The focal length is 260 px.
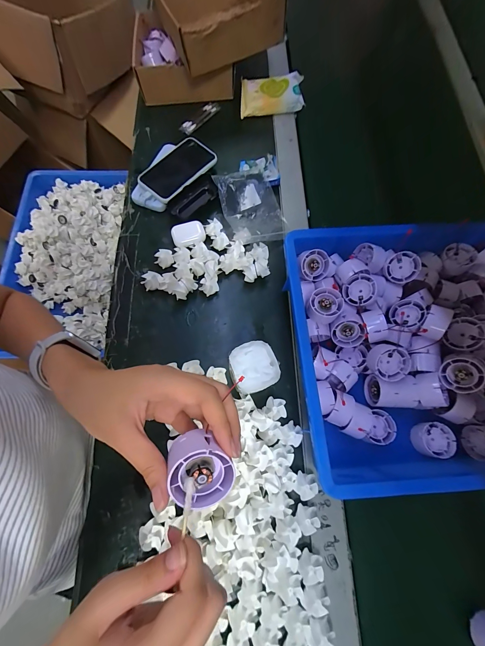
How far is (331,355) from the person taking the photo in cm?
38.2

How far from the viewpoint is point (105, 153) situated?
4.113 ft

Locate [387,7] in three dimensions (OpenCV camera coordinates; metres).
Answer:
(0.462, -1.012, 0.925)

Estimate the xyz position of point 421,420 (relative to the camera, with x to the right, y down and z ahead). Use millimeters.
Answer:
(264, 146, 394)

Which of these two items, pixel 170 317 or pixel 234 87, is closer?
pixel 170 317

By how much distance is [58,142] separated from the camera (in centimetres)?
120.9

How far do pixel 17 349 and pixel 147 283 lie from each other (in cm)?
20.2

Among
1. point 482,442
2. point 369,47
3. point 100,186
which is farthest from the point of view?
point 369,47

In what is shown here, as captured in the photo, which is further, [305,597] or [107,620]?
[305,597]

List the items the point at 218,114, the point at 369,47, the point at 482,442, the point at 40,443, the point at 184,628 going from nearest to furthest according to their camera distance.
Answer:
the point at 184,628
the point at 40,443
the point at 482,442
the point at 218,114
the point at 369,47

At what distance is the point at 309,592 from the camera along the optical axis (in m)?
0.307

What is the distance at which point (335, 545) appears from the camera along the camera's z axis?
0.339 metres

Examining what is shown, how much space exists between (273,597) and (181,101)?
2.963 feet

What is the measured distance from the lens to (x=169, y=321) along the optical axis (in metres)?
0.440

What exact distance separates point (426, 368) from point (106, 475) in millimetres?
481

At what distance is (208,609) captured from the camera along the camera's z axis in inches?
5.83

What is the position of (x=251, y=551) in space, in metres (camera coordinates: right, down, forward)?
(0.010, 0.274, 0.300)

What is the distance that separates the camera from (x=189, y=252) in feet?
1.561

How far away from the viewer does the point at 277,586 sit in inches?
12.00

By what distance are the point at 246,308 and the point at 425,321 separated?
26.4 centimetres

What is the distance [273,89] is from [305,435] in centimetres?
70.6

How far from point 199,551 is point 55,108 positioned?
59.31 inches

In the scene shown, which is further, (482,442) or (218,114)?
(218,114)
